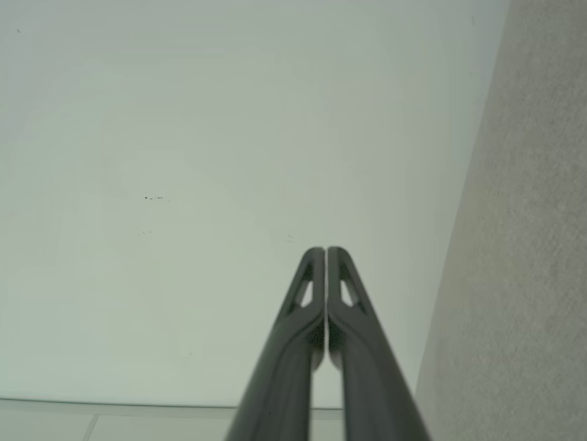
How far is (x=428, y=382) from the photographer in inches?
19.41

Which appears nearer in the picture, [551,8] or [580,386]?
[580,386]

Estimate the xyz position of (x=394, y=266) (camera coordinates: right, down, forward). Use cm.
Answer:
(20.3, 9.2, 73.3)

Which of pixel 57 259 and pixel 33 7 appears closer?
pixel 33 7

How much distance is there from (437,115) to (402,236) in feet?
0.758

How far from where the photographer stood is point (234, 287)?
768mm

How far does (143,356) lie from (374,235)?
609 mm

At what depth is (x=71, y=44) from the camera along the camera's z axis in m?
0.567

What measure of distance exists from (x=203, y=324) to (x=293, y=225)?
316 mm

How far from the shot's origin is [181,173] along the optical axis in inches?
25.98

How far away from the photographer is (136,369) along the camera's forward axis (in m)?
0.897

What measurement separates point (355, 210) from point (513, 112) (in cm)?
41.2

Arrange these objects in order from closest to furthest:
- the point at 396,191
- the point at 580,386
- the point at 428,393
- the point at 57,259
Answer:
1. the point at 580,386
2. the point at 428,393
3. the point at 396,191
4. the point at 57,259

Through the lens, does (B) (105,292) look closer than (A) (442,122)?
No

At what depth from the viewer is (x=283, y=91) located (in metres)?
0.576

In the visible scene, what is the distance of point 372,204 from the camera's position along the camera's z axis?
66.3 centimetres

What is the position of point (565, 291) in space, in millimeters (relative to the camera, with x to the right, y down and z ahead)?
(158, 41, 200)

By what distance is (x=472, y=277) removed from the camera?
1.125 ft

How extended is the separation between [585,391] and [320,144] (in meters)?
0.497

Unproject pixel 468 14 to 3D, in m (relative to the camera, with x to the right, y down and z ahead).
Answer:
(0.237, -0.279, 0.492)

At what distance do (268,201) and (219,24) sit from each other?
28.4 centimetres

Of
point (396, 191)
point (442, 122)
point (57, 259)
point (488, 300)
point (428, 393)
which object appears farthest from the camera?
point (57, 259)

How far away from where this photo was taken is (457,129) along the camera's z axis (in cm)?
57.6
